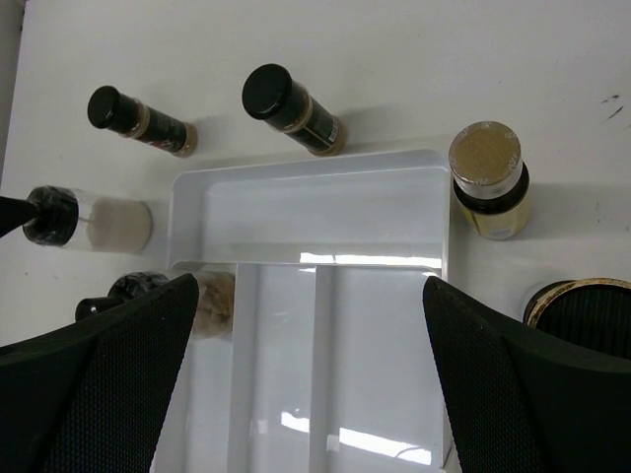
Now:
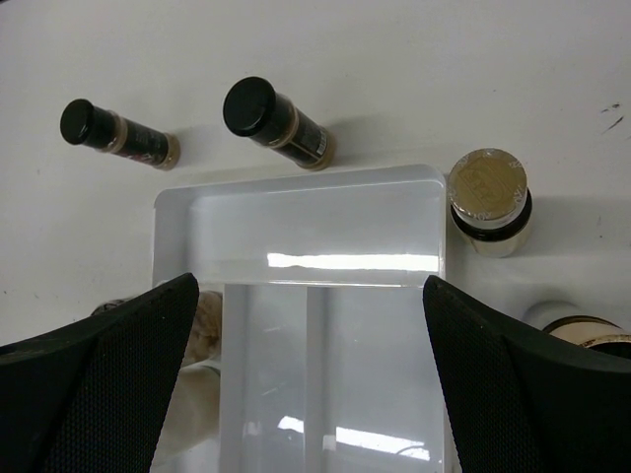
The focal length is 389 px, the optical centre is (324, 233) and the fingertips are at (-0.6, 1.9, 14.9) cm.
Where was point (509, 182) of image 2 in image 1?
[504, 151]
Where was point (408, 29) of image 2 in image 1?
[419, 24]
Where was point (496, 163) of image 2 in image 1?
[493, 134]
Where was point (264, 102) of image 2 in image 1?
[281, 88]
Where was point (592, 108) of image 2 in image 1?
[592, 99]
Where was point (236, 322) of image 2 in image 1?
[247, 302]
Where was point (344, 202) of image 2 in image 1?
[353, 187]
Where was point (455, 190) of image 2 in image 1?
[456, 160]
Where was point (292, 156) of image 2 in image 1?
[305, 142]
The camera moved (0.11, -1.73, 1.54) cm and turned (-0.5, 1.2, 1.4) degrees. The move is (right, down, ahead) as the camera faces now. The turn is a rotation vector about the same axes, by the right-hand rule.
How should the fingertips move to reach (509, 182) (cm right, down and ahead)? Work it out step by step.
Same point in image 1: (504, 151)
Lens distortion: small
Without the rotation = (504, 151) rotated by (0.5, -1.2, -1.4) degrees = (492, 144)
Shift in y = 144 - 182 = -38 px
Pixels from centre = 144 - 233 = -89 px
Depth = (focal length · move down - pixels from centre · move ahead) / shift = (389 · (-1.73) - (-89) · 1.54) / (-38) = (-672.97 - (-137.06)) / (-38) = -535.91 / (-38) = 14.1 cm
Right of the camera = (x - centre x) · depth / focal length = (509 - 324) · 14.1 / 389 = 6.7 cm
Down from the camera = (y - centre y) · depth / focal length = (182 - 233) · 14.1 / 389 = -1.8 cm
Offset = (right, down, depth) - fingertips = (6.7, -1.8, 14.1) - (-0.6, 1.9, 14.9) = (7.3, -3.7, -0.8) cm
Would the fingertips close on that exact spot? no
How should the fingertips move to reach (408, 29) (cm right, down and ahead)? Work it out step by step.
Same point in image 1: (419, 24)
Lens distortion: small
Without the rotation = (419, 24) rotated by (0.5, -1.2, -1.4) degrees = (406, 18)
Shift in y = 18 - 29 = -11 px
Pixels from centre = 18 - 233 = -215 px
Depth = (focal length · move down - pixels from centre · move ahead) / shift = (389 · (-1.73) - (-215) · 1.54) / (-11) = (-672.97 - (-331.1)) / (-11) = -341.87 / (-11) = 31.1 cm
Right of the camera ≈ 6.8 cm
Down from the camera ≈ -16.6 cm
Offset = (right, down, depth) - fingertips = (6.8, -16.6, 31.1) - (-0.6, 1.9, 14.9) = (7.4, -18.5, 16.2) cm
Would the fingertips close on that exact spot? no
